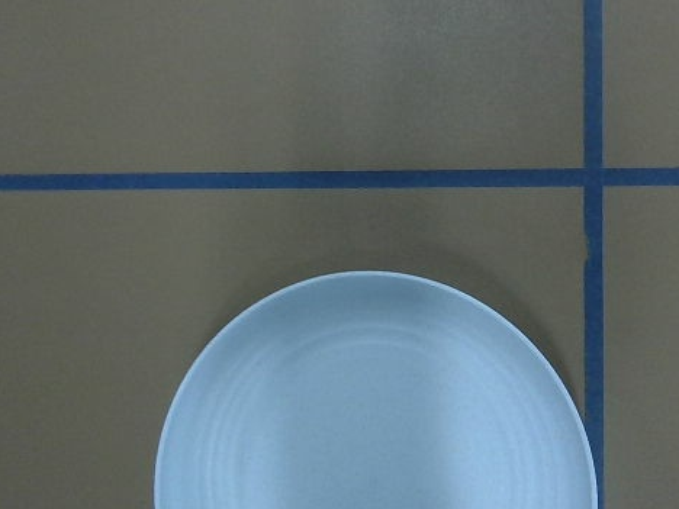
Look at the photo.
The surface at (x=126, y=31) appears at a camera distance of forty-two centimetres.
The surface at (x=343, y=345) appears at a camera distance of thirty-eight centimetres.
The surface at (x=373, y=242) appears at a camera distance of thirty-nine centimetres.
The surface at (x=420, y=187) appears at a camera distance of thirty-eight centimetres.
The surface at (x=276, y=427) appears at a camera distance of thirty-nine centimetres.
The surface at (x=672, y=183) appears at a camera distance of thirty-six centimetres.
